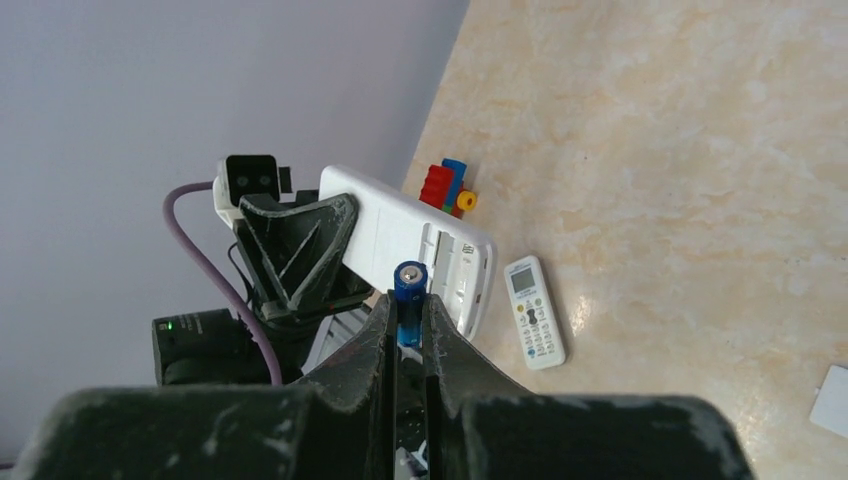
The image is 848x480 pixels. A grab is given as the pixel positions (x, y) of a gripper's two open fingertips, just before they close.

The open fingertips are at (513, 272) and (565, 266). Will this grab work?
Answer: No

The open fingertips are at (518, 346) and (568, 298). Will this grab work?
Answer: Yes

